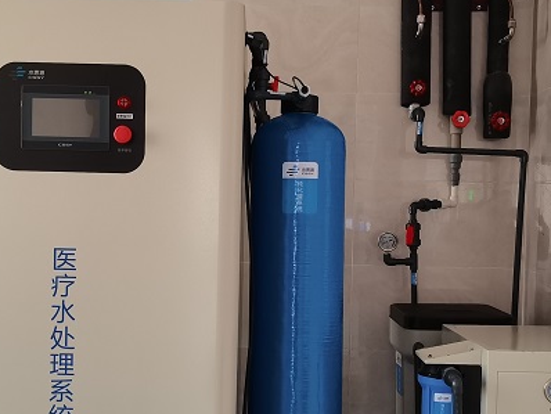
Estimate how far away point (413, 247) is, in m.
3.035
